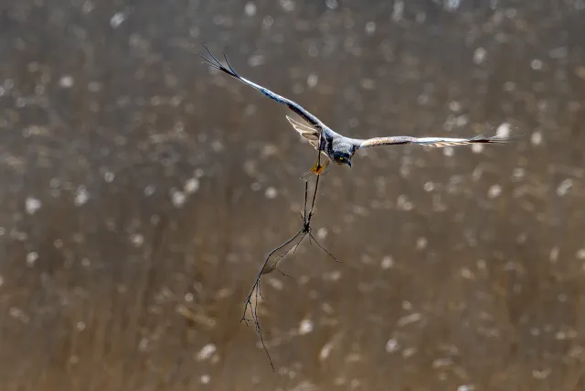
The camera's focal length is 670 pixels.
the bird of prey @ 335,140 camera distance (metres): 1.89
